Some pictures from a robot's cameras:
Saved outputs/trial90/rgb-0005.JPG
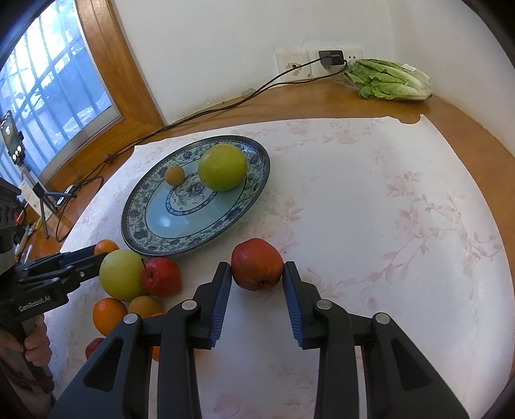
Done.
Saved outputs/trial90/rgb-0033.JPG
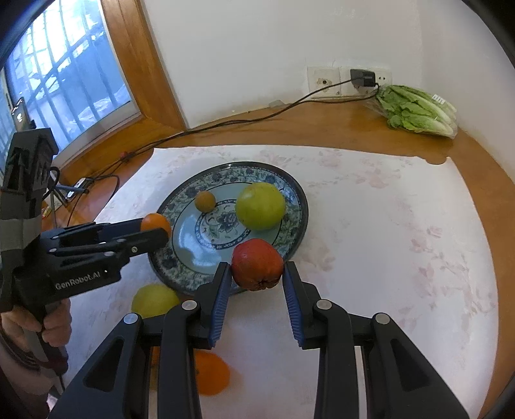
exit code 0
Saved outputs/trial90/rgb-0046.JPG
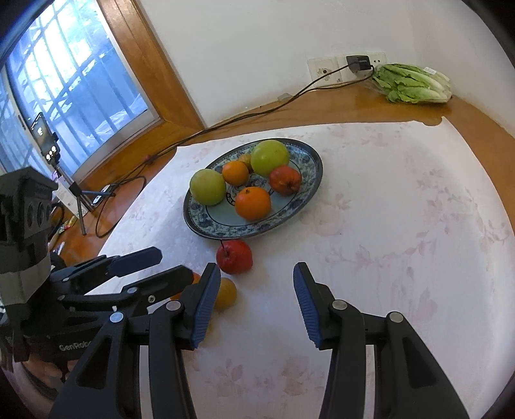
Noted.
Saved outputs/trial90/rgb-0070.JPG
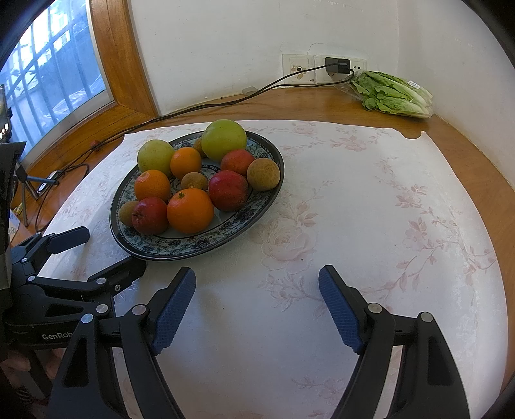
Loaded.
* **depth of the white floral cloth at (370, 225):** 138 millimeters.
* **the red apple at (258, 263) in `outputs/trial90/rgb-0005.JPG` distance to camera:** 110 millimeters.
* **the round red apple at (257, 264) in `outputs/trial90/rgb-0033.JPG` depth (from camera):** 110 millimeters.
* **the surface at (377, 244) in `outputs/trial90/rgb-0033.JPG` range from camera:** 160 millimeters.
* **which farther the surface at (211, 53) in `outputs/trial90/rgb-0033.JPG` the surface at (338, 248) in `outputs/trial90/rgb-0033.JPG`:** The surface at (211, 53) in `outputs/trial90/rgb-0033.JPG`.
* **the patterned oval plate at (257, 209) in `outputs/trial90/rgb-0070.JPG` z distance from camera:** 146 millimeters.
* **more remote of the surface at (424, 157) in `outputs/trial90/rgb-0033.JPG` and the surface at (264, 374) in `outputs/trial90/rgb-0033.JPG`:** The surface at (424, 157) in `outputs/trial90/rgb-0033.JPG`.
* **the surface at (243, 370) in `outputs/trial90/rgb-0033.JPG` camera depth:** 115 millimeters.
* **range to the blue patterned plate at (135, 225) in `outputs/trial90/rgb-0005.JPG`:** 184 millimeters.
